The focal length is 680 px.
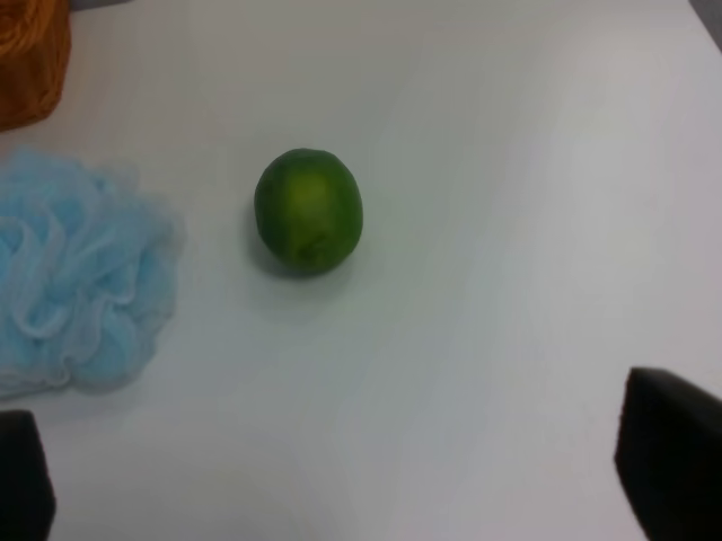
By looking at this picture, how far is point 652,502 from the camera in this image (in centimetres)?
8.8

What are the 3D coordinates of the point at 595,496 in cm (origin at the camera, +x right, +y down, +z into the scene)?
(3.4, 3.3, 10.3)

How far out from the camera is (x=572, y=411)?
0.355 feet

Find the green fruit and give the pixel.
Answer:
(309, 211)

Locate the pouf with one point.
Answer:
(73, 277)

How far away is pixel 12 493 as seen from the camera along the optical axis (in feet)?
0.29

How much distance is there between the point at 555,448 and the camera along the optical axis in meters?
0.12

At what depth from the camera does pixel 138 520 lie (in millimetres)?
258

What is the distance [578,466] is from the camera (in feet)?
0.35

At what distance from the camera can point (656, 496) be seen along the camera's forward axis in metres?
0.09

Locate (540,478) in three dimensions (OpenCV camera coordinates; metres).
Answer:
(0.069, 0.081, 0.275)

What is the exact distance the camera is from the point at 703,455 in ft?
0.29
